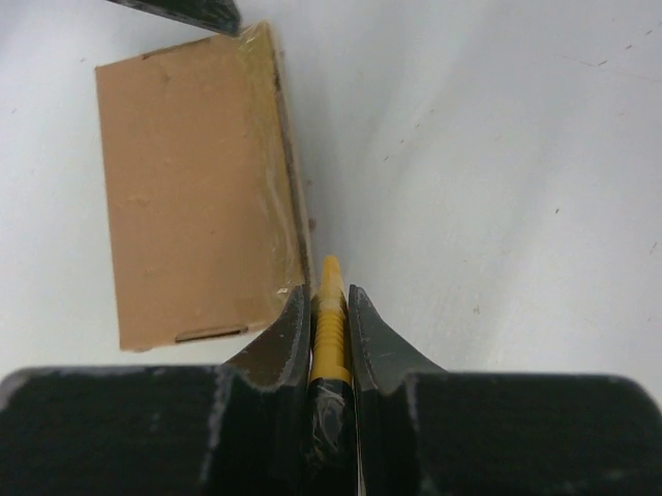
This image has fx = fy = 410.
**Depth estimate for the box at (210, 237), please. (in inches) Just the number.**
10.2

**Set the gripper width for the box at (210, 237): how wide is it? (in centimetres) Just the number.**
13.0

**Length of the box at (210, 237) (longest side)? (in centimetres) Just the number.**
19.9

